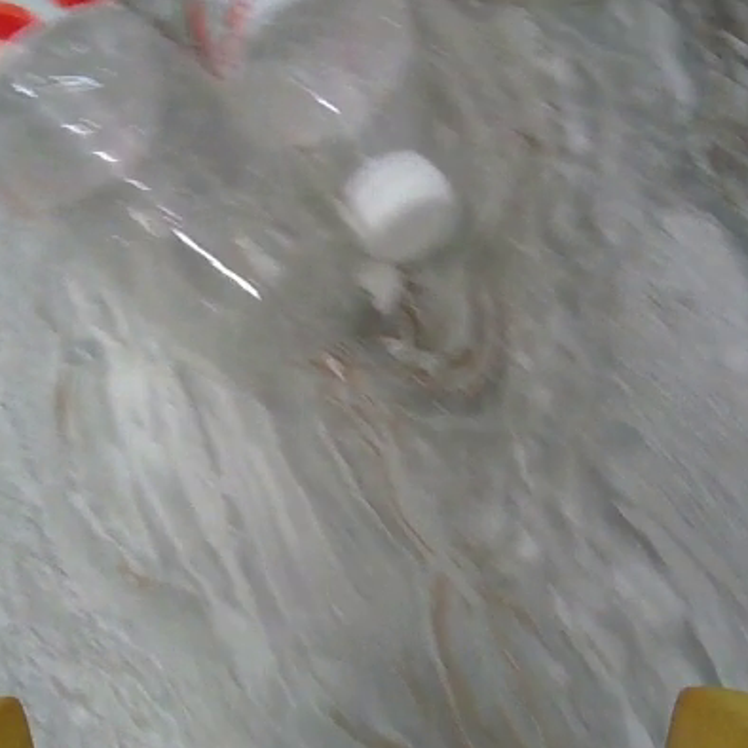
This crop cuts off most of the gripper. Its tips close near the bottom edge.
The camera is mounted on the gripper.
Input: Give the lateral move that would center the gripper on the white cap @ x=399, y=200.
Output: Roughly 1.6 centimetres right for the white cap @ x=399, y=200.
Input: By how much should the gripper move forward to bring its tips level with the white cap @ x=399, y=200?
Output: 15.6 centimetres.
